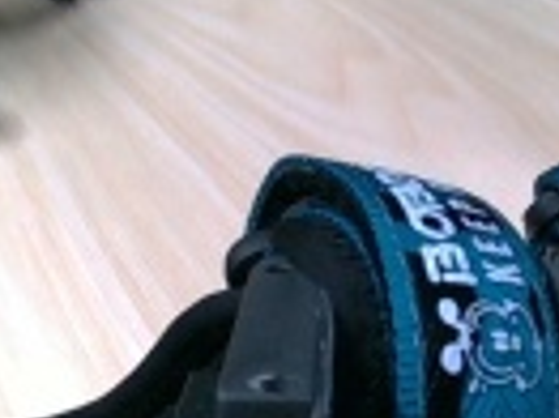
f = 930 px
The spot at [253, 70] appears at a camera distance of 13in.
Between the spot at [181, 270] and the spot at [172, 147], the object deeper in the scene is the spot at [172, 147].
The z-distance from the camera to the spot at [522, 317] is 4in.
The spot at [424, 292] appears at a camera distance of 4in.
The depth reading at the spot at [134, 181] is 12in.
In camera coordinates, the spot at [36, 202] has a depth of 13in.
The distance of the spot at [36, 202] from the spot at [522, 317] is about 10in.
